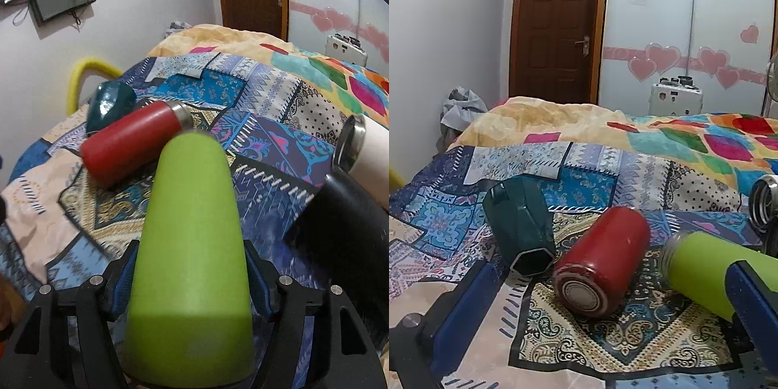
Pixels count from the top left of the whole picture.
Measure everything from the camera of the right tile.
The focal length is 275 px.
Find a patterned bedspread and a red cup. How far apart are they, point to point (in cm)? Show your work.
Patterned bedspread: at (566, 388), depth ≈ 14.5 cm
Red cup: at (604, 265), depth ≈ 20.3 cm
Difference across the image ≈ 7.9 cm
Depth difference = 20.3 − 14.5 = 5.8 cm
Straight-line distance = √(difference across the image² + depth difference²) = √(7.9² + 5.8²) = 9.8 cm
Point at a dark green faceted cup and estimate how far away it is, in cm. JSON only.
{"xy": [519, 228], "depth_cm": 24.4}
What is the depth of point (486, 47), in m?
2.085
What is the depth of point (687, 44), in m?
1.933
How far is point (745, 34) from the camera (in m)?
1.859
